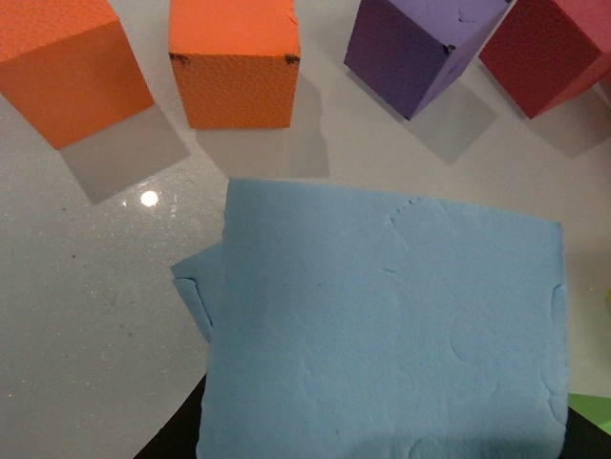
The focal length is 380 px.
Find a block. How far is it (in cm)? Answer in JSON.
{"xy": [234, 48], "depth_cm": 17.2}
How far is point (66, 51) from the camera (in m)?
0.17
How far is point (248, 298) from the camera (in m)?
0.06
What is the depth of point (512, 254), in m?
0.07
